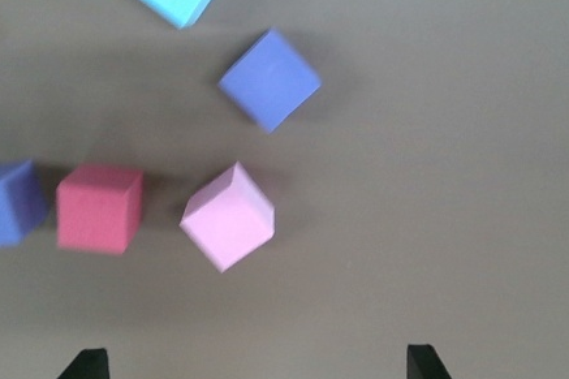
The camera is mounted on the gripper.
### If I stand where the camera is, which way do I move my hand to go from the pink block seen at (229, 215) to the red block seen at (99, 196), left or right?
left

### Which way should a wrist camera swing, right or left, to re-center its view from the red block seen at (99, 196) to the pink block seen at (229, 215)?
right

